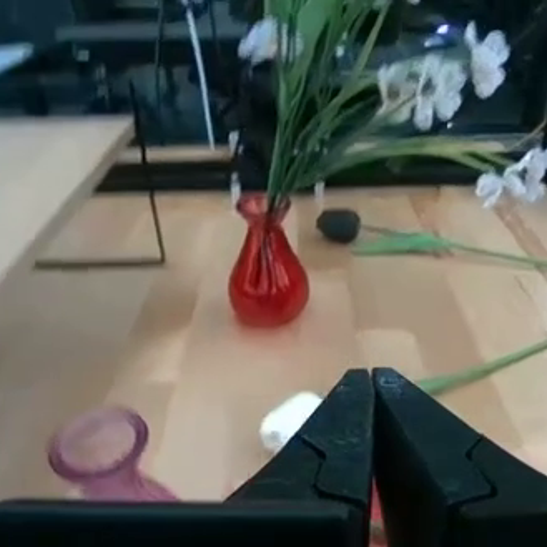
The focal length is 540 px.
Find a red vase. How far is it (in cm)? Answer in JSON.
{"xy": [270, 276], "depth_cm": 43.8}
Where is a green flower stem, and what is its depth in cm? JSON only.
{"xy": [454, 381], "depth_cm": 40.0}
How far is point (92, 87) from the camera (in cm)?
102.4
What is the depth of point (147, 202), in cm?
68.0
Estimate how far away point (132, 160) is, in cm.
75.1
